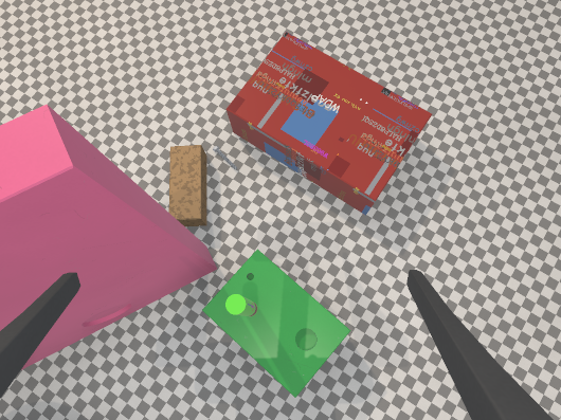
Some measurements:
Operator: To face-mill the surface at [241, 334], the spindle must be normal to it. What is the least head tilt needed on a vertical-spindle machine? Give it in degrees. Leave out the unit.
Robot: 0
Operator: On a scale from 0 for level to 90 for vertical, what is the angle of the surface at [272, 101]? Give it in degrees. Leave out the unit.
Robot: 0
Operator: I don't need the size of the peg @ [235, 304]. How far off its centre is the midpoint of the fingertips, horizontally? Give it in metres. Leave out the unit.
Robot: 0.014
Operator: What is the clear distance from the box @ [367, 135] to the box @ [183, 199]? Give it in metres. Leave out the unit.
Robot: 0.030
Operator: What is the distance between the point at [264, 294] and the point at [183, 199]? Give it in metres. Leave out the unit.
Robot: 0.099
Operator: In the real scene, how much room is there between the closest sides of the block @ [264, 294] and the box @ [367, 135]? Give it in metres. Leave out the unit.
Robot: 0.075
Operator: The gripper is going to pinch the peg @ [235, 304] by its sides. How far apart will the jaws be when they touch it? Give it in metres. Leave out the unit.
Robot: 0.010
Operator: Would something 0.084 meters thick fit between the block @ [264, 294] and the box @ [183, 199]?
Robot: no
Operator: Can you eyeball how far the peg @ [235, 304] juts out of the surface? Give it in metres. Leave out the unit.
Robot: 0.068
